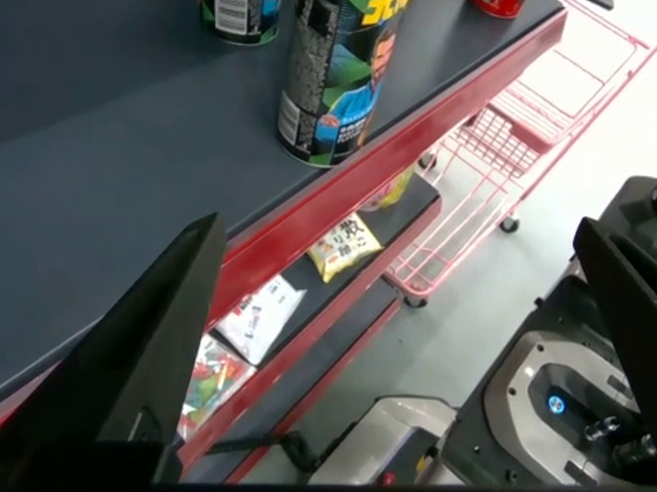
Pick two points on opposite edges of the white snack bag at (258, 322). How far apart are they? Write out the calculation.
True span ≈ 12.4 cm
Edges: (234, 347), (293, 288)
Span in the image = √((293 − 234)² + (347 − 288)²) = 83 px
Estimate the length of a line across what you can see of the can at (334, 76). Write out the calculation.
True span ≈ 6.0 cm
Edges: (288, 69), (382, 84)
Span in the image = √((382 − 288)² + (84 − 69)²) = 95 px
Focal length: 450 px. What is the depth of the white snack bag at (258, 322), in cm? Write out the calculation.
Distance from the camera = focal length × true span / span in the image = 450 × 12.4 / 83 = 67.2 cm
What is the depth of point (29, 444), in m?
0.066
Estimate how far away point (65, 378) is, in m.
0.075
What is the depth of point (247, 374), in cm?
64.3
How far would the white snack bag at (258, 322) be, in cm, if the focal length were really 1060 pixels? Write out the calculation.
Distance from the camera = focal length × true span / span in the image = 1060 × 12.4 / 83 = 158.4 cm
